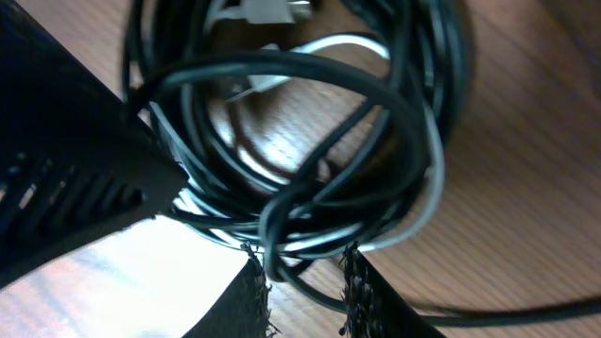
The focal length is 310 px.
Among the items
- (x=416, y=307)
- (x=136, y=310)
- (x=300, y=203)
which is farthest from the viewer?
(x=136, y=310)

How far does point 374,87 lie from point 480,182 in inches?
2.54

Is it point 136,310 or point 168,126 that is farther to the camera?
point 136,310

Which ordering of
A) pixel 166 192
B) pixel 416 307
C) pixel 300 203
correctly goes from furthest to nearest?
pixel 416 307, pixel 300 203, pixel 166 192

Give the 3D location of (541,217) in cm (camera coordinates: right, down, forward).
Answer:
(9.2, 1.9, 11.7)

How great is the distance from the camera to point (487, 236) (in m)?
0.122

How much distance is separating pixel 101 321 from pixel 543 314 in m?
0.220

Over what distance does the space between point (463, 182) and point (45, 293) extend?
22.6cm

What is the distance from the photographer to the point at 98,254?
0.521 ft

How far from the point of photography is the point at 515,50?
104 millimetres

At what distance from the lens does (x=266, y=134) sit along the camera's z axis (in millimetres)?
126

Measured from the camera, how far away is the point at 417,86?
3.91 inches

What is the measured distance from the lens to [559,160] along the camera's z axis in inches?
4.35

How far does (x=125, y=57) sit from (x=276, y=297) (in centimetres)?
12.5

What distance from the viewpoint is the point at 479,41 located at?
10.5 centimetres

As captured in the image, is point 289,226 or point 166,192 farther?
point 289,226

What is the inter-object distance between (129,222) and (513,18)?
0.133m

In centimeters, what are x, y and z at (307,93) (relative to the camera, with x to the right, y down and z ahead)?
(0.3, -2.9, 11.9)

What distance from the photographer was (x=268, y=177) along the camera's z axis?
127mm

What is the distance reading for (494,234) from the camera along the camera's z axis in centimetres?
12.2

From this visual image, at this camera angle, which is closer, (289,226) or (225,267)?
(289,226)

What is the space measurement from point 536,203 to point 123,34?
0.581ft

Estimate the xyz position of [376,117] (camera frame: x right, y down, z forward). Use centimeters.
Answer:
(2.9, -1.9, 11.6)
